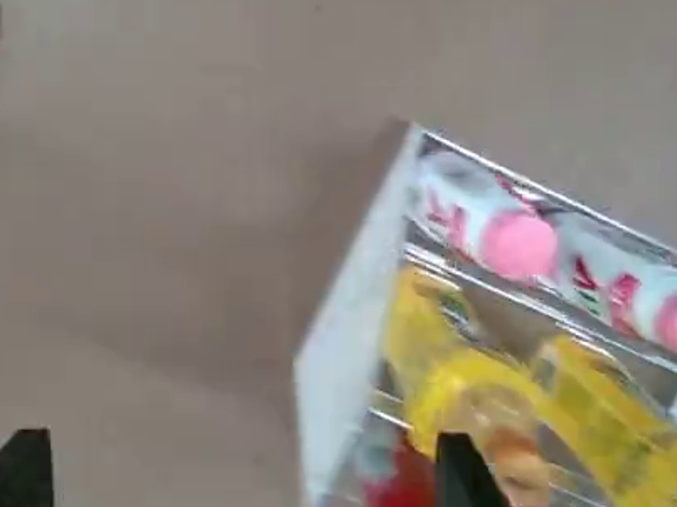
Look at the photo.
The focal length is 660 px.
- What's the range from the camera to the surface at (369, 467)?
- 15.7 inches.
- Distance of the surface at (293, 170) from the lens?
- 21.8 inches.
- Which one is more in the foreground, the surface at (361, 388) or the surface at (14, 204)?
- The surface at (361, 388).
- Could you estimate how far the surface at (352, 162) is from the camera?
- 21.9 inches.
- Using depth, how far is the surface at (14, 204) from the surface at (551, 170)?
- 18.2 inches.
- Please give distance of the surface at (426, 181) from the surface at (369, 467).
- 8.1 inches.
